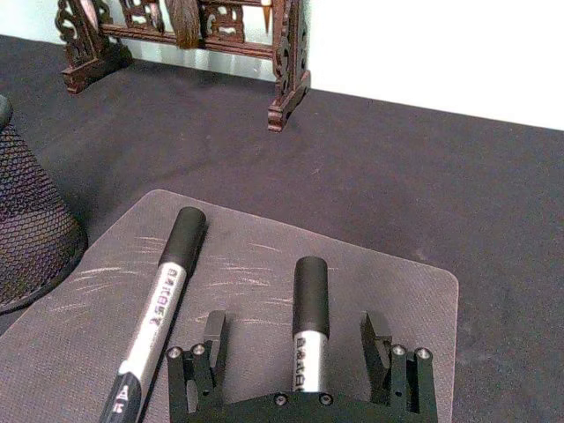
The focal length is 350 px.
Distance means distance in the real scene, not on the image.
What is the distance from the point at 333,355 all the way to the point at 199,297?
0.081m

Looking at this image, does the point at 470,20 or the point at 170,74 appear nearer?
the point at 470,20

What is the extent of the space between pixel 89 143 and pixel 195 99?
0.392 ft

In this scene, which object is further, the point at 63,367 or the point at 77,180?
the point at 77,180

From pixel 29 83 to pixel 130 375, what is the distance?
1.381ft

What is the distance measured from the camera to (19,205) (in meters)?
0.179

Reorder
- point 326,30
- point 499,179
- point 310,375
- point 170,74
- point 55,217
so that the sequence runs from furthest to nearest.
1. point 170,74
2. point 326,30
3. point 499,179
4. point 55,217
5. point 310,375

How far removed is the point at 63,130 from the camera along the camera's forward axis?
0.338 metres

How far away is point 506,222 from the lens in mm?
241

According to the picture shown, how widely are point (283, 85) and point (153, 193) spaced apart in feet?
0.508

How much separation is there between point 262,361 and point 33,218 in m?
0.145

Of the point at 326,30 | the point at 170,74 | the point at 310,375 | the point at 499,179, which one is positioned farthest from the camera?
the point at 170,74

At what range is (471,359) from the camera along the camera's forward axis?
0.573 feet

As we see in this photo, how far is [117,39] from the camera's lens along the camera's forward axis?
0.430m

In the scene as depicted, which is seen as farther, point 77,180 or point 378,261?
point 77,180

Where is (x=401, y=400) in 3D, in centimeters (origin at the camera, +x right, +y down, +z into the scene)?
(4.1, 6.4, 11.6)

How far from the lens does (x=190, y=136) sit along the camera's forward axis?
328mm

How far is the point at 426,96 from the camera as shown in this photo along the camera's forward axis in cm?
35.0

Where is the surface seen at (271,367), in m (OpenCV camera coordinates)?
(-0.004, 0.078, 0.173)

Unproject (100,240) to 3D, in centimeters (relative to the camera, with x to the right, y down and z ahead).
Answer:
(-12.2, 1.9, 23.4)

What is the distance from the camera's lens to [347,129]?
13.02 inches

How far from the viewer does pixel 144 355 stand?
163 mm

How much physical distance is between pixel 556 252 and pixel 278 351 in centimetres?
18.9
